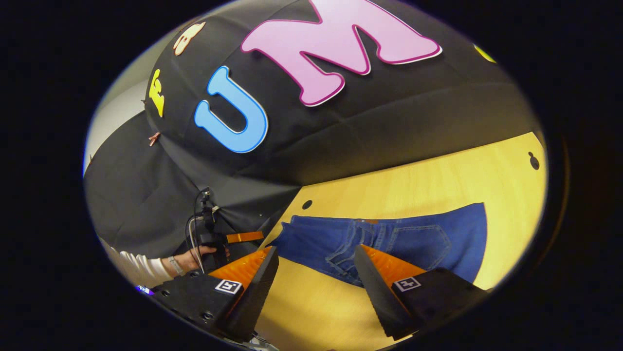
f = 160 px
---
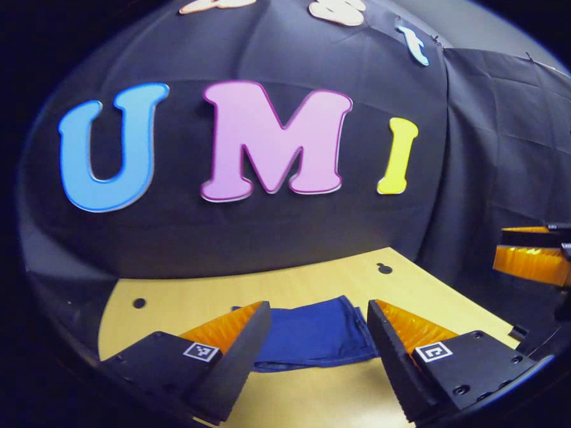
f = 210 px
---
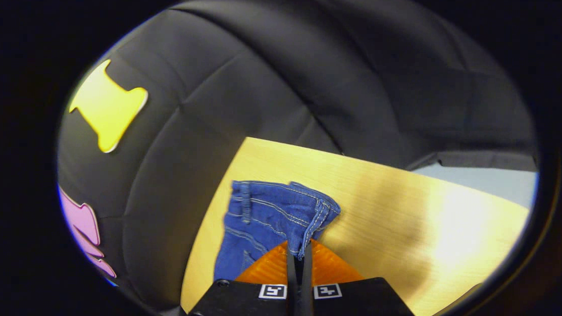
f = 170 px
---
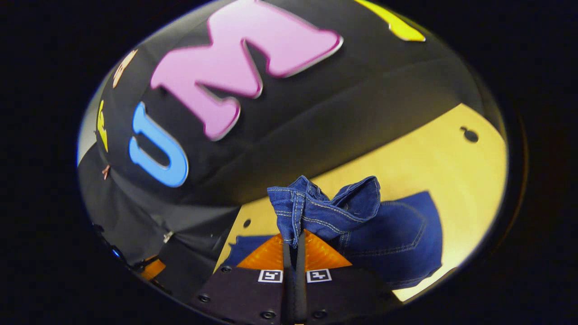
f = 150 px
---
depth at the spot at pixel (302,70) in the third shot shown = 0.45 m.
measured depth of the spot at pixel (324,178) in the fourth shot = 0.48 m.
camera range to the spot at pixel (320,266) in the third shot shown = 0.08 m.
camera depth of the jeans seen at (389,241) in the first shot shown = 0.30 m.
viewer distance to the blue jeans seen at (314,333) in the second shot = 0.39 m.
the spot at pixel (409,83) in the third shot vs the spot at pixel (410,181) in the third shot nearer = The spot at pixel (410,181) in the third shot.
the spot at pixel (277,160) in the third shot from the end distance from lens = 0.43 m.
